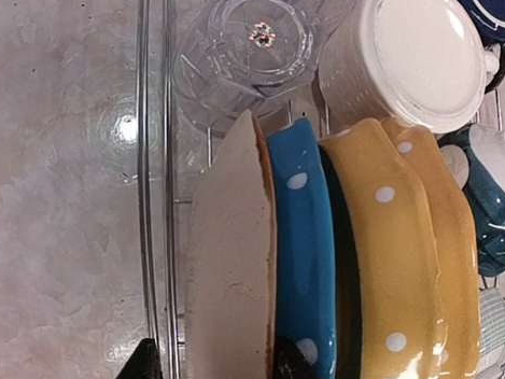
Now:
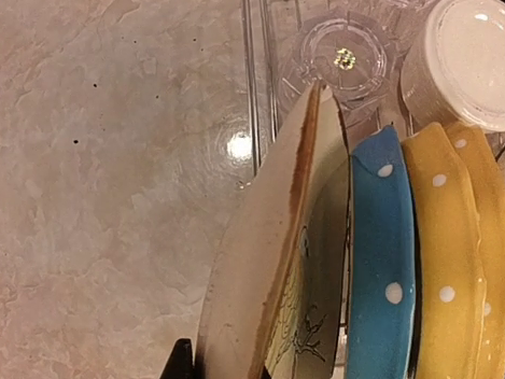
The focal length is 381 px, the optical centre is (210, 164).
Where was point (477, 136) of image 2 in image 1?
[426, 139]
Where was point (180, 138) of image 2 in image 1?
[56, 120]
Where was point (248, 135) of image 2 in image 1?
[134, 119]
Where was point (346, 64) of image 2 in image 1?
[263, 41]
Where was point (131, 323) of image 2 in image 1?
[5, 335]
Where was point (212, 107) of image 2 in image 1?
[96, 84]
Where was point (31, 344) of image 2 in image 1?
out of view
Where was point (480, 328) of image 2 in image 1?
out of view
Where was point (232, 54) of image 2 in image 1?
[124, 24]
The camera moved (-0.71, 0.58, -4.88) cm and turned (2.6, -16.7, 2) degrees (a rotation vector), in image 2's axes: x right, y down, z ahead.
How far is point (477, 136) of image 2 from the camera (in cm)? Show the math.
Match in image 1: (426, 139)
Lens distortion: too large to triangulate
Depth: about 16.2 cm
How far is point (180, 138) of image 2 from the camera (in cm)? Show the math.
Match in image 1: (56, 120)
Lens distortion: too large to triangulate
Depth: about 35.0 cm
